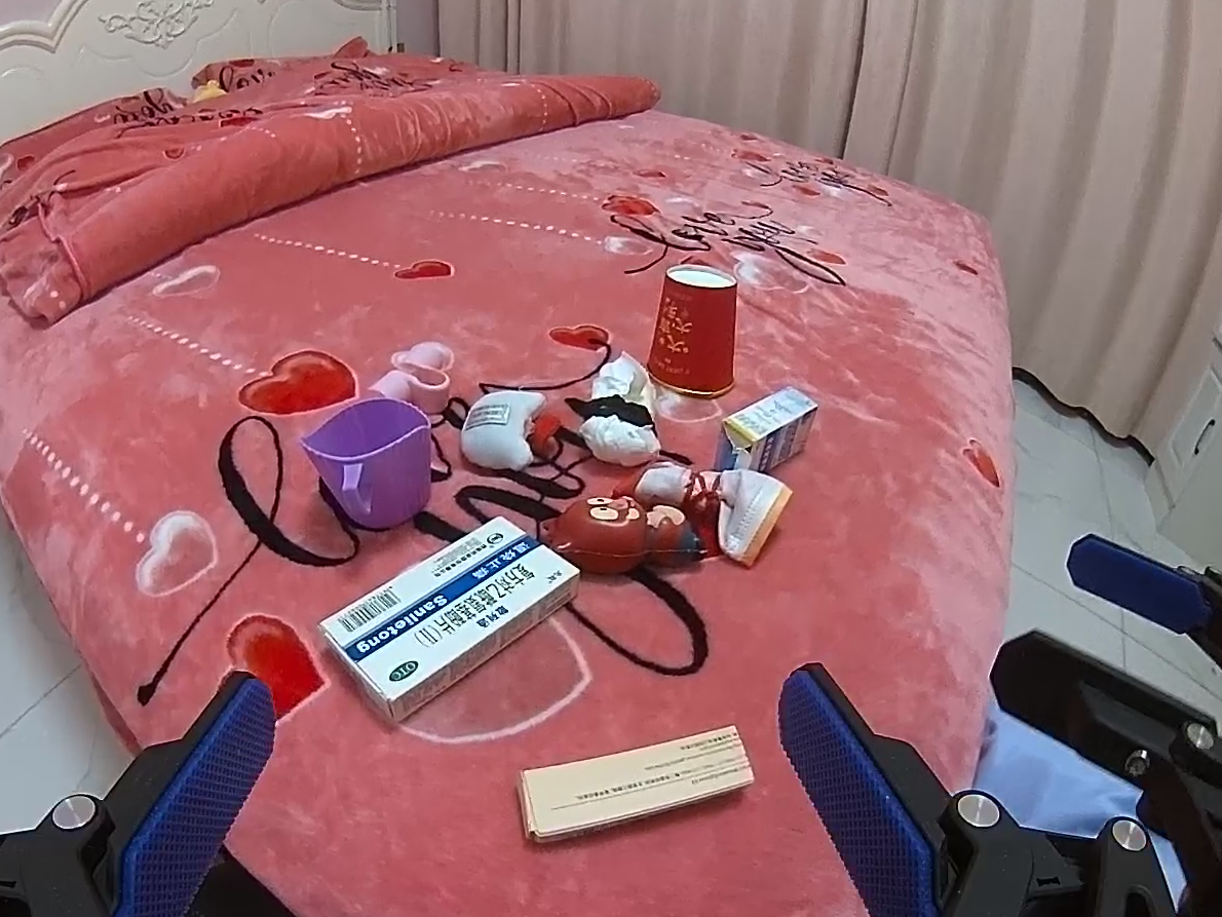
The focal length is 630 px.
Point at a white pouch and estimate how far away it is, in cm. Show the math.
Pixel: (500, 427)
Edges: (464, 422), (529, 433)
Size in pixels = √((529 - 464)² + (433 - 422)²) = 66 px
Actual size ≈ 4.1 cm
Depth = focal length × actual size / size in pixels = 630 × 4.1 / 66 = 39.1 cm
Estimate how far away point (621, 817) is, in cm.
21.1
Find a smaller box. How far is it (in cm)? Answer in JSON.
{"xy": [770, 427], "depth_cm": 35.2}
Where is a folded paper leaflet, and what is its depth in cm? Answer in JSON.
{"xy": [637, 784], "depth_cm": 22.0}
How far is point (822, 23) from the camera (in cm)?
126.2
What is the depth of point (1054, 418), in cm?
141.2
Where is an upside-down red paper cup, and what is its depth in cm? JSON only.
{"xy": [695, 332], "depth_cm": 41.3}
